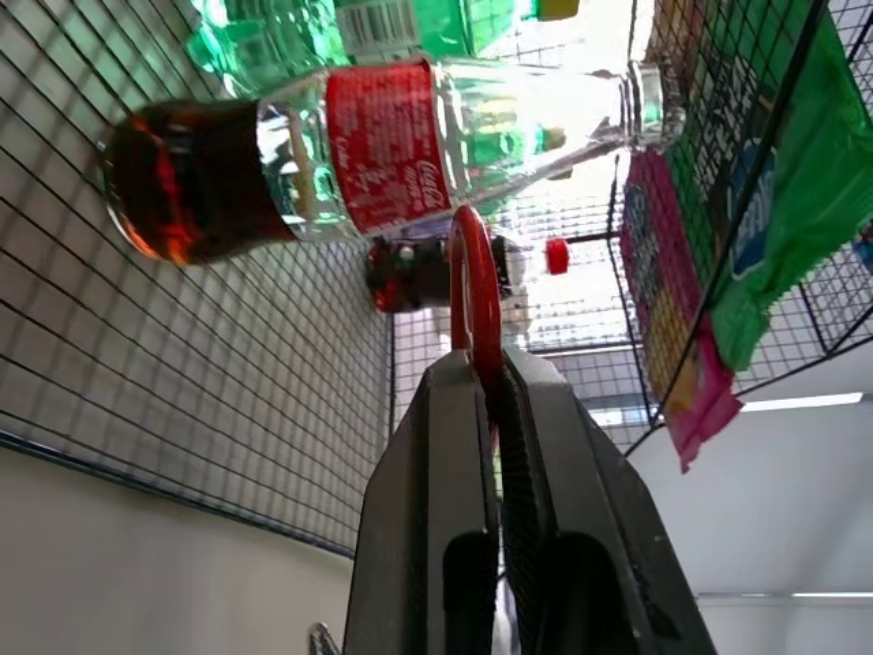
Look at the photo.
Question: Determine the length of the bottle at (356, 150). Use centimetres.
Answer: About 17.1 centimetres.

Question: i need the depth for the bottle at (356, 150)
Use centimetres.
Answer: About 15.1 centimetres.

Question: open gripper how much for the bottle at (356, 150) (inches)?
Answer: About 1.8 inches.

